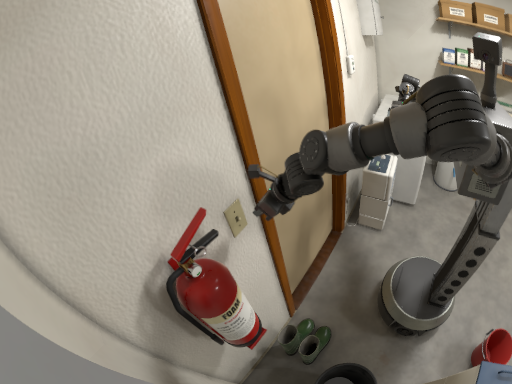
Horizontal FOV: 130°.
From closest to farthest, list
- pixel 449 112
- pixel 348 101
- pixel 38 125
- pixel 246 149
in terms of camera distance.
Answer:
pixel 449 112, pixel 38 125, pixel 246 149, pixel 348 101

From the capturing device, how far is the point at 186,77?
44.6cm

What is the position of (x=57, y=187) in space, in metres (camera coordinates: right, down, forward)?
(-0.348, -0.008, 0.286)

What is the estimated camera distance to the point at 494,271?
1026 mm

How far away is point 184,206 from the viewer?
1.748ft

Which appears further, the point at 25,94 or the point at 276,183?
the point at 276,183

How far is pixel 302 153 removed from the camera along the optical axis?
15.77 inches

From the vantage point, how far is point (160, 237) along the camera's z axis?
49.3 cm

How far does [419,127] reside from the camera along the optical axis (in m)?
0.22

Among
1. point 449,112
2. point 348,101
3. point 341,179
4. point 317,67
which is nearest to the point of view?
point 449,112

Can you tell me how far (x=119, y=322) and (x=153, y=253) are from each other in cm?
21.3

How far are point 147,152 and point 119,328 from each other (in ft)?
1.46

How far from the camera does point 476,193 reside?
18.67 inches

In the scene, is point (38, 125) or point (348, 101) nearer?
point (38, 125)

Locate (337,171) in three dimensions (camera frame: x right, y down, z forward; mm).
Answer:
(148, -37, 391)

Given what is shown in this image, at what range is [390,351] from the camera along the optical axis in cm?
99.5

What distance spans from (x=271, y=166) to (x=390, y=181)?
41.24 inches

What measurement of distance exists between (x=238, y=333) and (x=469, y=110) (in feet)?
2.32

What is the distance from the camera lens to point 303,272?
5.257ft

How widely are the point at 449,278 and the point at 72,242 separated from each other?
144.5 cm

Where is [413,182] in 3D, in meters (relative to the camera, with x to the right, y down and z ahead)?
(1.446, -0.087, 1.716)

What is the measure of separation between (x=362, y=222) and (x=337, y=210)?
319 mm

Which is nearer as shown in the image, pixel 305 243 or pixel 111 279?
pixel 111 279
